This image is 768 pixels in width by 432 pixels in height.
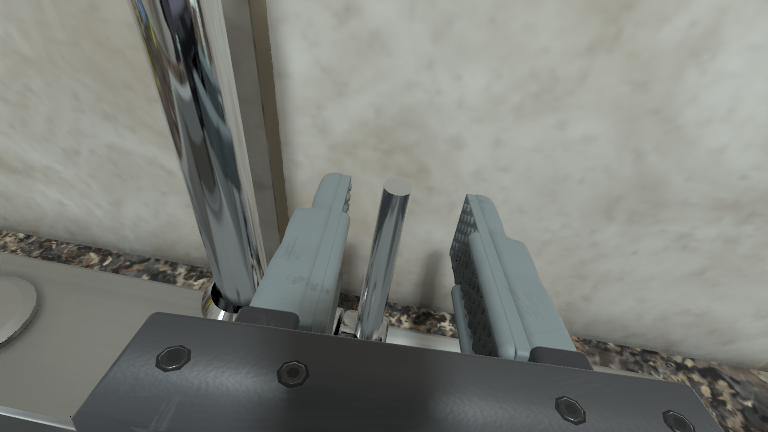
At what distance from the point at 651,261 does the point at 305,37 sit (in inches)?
8.86

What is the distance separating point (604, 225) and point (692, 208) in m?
0.04

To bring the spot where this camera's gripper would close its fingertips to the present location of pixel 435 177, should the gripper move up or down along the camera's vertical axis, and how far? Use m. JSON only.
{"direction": "up", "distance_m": 0.021}

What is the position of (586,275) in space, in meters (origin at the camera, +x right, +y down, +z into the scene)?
(0.126, 0.037, 0.242)

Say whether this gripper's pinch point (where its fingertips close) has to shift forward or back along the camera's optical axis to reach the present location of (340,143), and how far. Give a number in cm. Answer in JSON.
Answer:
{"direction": "forward", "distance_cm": 5.7}

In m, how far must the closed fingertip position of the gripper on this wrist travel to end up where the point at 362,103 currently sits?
0.07

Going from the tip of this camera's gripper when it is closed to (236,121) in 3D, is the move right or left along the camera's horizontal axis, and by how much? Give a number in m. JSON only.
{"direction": "left", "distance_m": 0.055}

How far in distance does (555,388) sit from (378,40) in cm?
15.5

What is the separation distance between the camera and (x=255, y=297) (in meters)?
0.08

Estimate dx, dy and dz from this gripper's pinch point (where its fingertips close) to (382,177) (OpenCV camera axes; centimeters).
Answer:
(-0.8, -2.1, 6.6)

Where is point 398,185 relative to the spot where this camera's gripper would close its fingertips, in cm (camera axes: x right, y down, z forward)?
(-0.3, -1.0, -2.0)

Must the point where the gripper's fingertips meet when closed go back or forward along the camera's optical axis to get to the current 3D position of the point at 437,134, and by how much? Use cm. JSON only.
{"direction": "forward", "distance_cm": 4.4}

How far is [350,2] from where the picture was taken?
0.540ft

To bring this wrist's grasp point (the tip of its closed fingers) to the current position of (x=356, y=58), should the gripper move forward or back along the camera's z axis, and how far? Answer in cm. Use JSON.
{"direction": "forward", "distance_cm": 2.6}

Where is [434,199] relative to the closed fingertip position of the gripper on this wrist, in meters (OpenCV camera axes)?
(0.022, -0.009, 0.070)

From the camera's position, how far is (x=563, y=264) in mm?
240

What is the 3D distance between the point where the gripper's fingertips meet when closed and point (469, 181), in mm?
73

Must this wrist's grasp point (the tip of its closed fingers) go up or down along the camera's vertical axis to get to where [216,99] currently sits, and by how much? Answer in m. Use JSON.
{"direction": "up", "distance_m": 0.034}

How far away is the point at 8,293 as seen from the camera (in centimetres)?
25.7

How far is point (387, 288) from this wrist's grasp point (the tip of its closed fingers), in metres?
0.03
